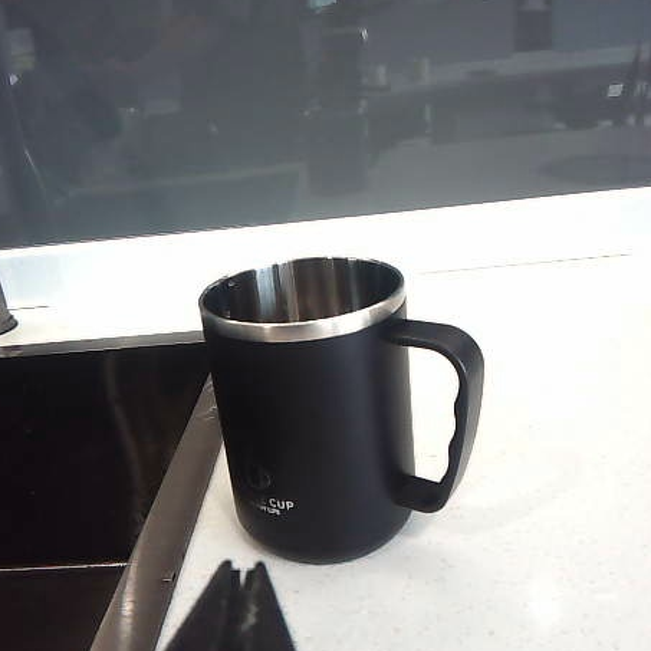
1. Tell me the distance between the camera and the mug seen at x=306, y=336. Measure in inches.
9.0 inches
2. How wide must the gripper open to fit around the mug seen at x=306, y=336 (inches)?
4.1 inches
